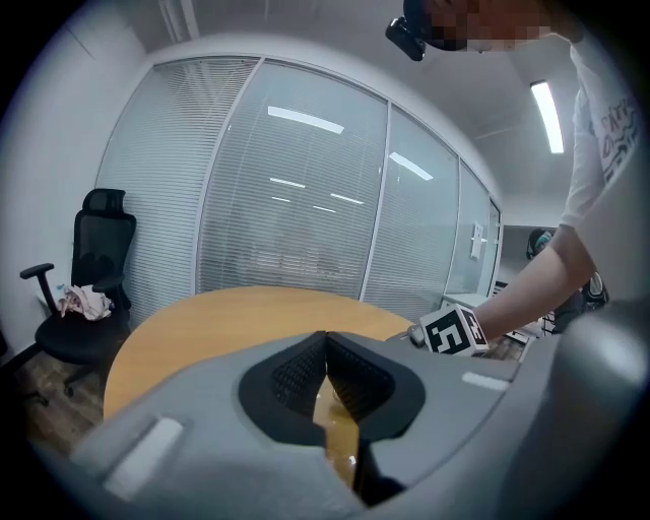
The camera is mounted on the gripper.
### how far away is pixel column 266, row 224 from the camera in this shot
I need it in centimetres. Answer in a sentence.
Pixel column 266, row 224 has a depth from the camera of 83.4 cm.

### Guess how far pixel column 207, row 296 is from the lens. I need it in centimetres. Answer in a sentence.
The estimated depth of pixel column 207, row 296 from the camera is 52.1 cm.

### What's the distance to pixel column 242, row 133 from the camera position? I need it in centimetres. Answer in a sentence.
Seen from the camera, pixel column 242, row 133 lies at a depth of 70.7 cm.

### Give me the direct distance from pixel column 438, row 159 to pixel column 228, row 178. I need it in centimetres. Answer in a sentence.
Measured point to point, pixel column 438, row 159 and pixel column 228, row 178 are 179.4 cm apart.

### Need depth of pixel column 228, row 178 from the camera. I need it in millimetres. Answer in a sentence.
The camera sees pixel column 228, row 178 at a depth of 739 mm.

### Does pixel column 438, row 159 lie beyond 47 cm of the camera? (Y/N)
Y

